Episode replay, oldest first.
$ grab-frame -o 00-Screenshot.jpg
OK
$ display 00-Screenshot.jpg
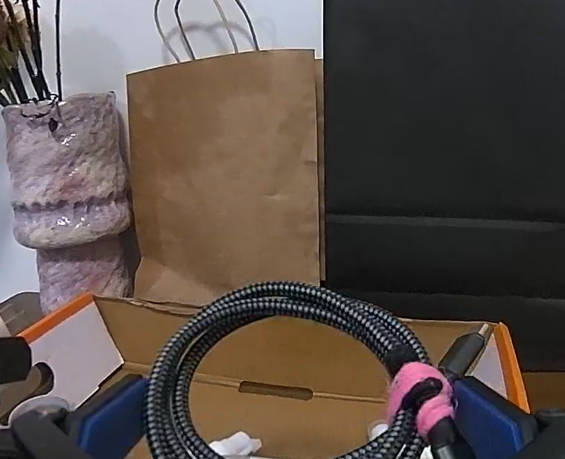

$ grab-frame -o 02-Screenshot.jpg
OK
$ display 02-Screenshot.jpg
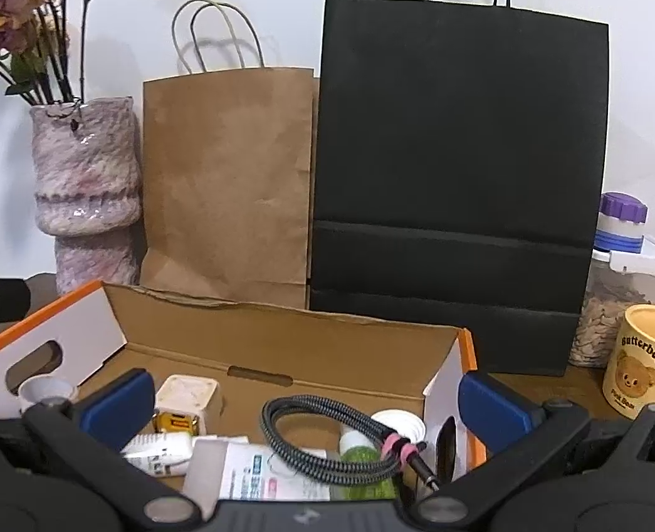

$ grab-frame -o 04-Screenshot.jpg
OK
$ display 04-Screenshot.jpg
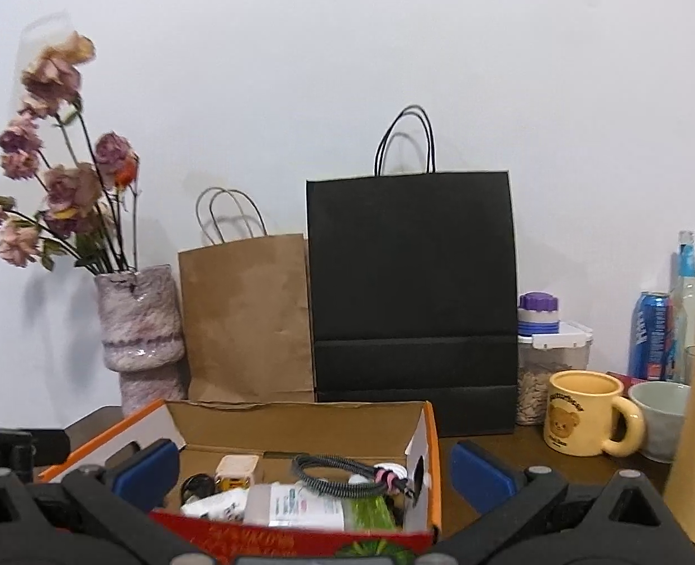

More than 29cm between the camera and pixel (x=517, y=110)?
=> yes
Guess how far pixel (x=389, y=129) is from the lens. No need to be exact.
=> 59cm
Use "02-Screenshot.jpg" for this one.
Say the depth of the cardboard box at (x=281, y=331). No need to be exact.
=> 38cm
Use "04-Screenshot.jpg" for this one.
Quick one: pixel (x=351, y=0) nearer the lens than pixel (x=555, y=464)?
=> no
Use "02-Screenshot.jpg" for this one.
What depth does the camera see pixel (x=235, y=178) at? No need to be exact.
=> 46cm
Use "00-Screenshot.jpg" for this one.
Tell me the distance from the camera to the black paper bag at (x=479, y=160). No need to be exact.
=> 37cm
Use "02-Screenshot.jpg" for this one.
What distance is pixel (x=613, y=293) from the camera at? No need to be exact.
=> 39cm
